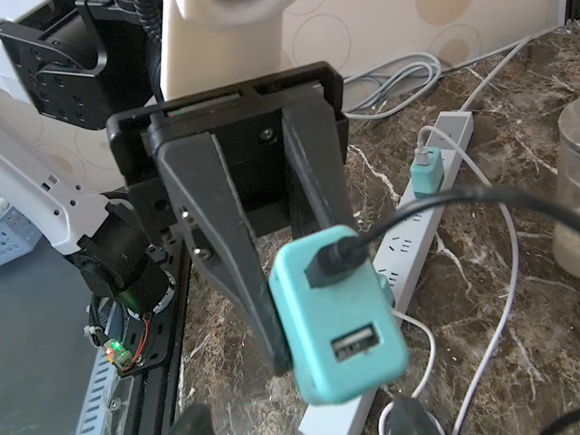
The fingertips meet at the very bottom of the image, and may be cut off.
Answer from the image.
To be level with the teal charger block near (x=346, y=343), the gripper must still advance 1.3 cm.
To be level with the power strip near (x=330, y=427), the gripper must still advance 15.7 cm.
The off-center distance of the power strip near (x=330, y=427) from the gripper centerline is 2.5 cm right.
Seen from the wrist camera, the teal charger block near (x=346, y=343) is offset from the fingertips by 1.1 cm right.
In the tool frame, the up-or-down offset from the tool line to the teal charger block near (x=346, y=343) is 1.1 cm up.
